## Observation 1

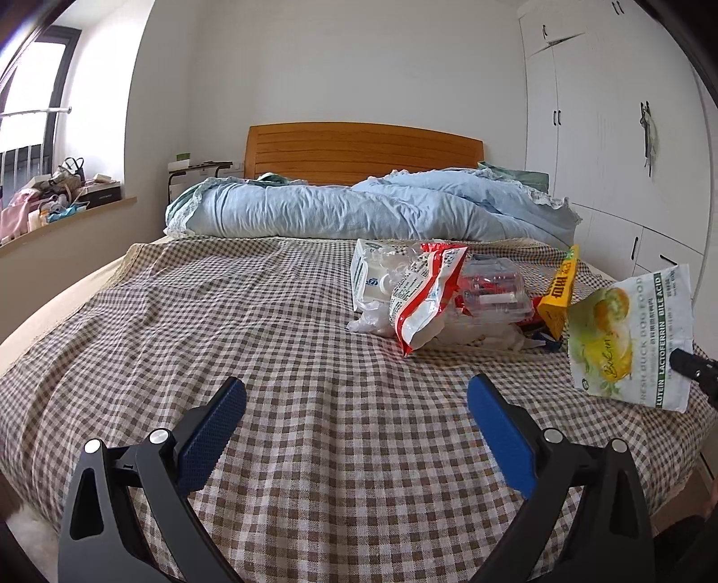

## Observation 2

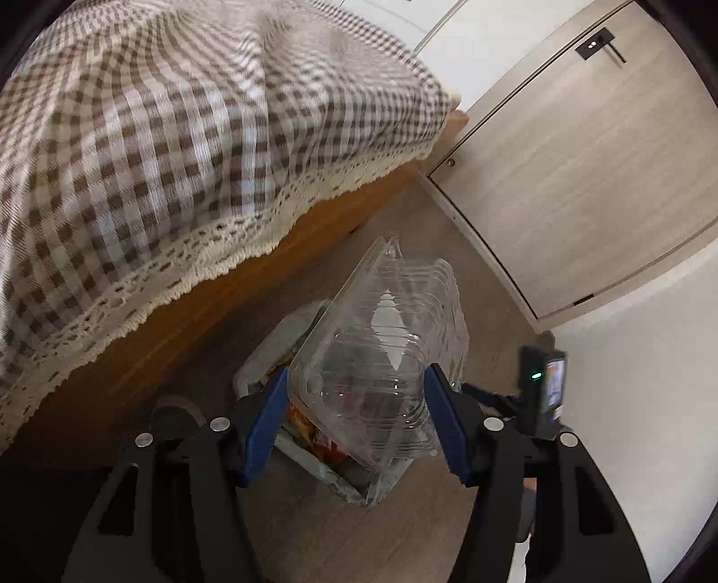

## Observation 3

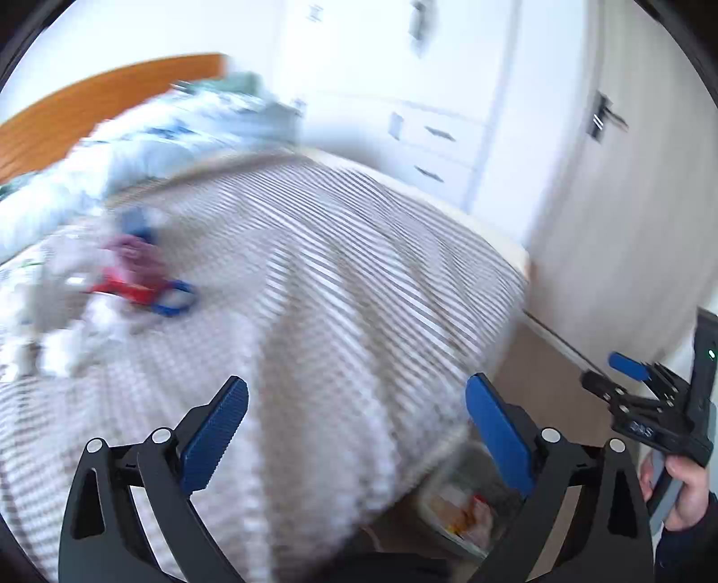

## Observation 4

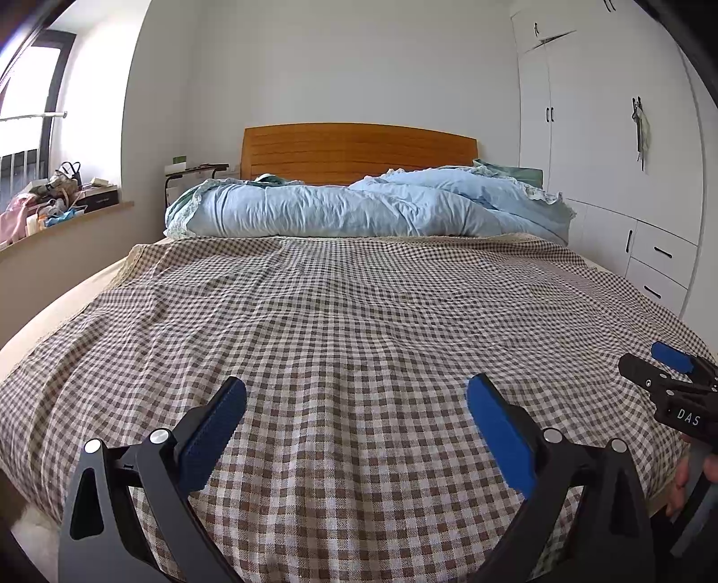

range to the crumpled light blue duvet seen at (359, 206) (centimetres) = 78.0
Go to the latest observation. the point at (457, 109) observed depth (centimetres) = 165.4
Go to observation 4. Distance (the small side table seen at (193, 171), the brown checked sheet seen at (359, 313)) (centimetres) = 171.5
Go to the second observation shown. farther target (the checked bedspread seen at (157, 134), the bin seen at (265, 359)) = bin
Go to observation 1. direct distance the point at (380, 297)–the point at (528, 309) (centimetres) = 19.4
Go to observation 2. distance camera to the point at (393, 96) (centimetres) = 19.3
